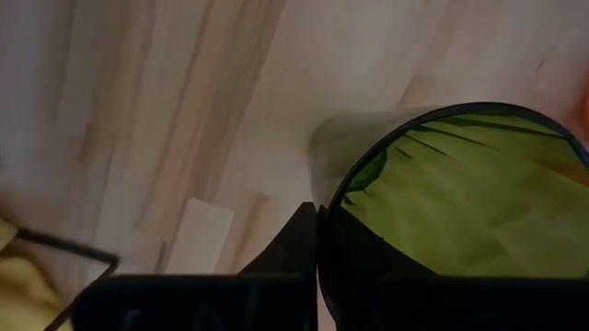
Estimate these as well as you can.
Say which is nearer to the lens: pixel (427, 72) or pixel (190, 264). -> Pixel (427, 72)
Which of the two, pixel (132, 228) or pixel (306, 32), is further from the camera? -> Pixel (132, 228)
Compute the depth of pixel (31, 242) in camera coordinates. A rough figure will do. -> Approximately 0.26 metres
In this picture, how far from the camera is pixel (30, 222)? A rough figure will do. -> Approximately 0.26 metres
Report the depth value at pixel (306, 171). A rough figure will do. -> Approximately 0.25 metres
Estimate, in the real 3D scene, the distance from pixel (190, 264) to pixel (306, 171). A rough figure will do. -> Approximately 0.14 metres
